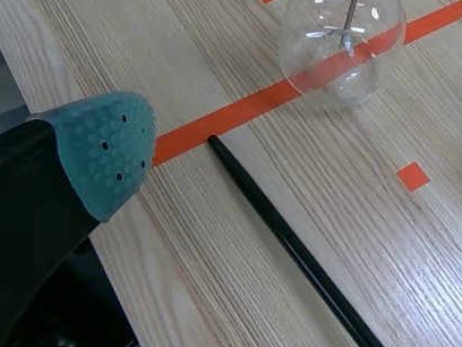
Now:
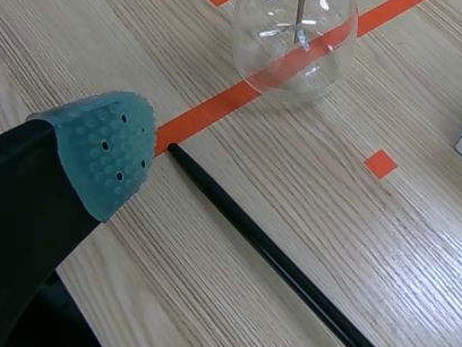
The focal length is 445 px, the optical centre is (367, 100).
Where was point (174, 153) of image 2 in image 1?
[213, 145]
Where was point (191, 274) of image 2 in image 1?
[221, 267]
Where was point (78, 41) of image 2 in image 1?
[131, 25]
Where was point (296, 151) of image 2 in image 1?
[331, 155]
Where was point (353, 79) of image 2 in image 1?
[393, 89]
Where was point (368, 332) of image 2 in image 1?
[387, 345]
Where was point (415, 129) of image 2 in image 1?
[449, 145]
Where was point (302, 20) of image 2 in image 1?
[351, 27]
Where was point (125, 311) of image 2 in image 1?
[155, 295]
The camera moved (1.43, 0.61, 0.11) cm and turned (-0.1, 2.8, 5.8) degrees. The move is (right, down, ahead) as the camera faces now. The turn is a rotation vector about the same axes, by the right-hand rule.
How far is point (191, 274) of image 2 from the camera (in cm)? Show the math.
In image 1: (221, 267)
Lens distortion: small
Corrected for the turn = (221, 267) rotated by (0.1, -2.8, -5.8) degrees = (215, 284)
Disparity in x = 215 - 191 = 24 px
Pixels from centre = 215 - 367 = -152 px
Depth = (focal length × move right - pixels from centre × move ahead) / disparity = (445 × 1.43 - (-152) × 0.11) / 24 = (636.35 - (-16.72)) / 24 = 653.07 / 24 = 27.2 cm
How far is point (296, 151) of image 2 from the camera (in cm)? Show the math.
In image 1: (331, 155)
Lens distortion: small
Corrected for the turn = (331, 155) rotated by (0.1, -2.8, -5.8) degrees = (315, 159)
Disparity in x = 315 - 296 = 19 px
Pixels from centre = 315 - 367 = -52 px
Depth = (focal length × move right - pixels from centre × move ahead) / disparity = (445 × 1.43 - (-52) × 0.11) / 19 = (636.35 - (-5.72)) / 19 = 642.07 / 19 = 33.8 cm
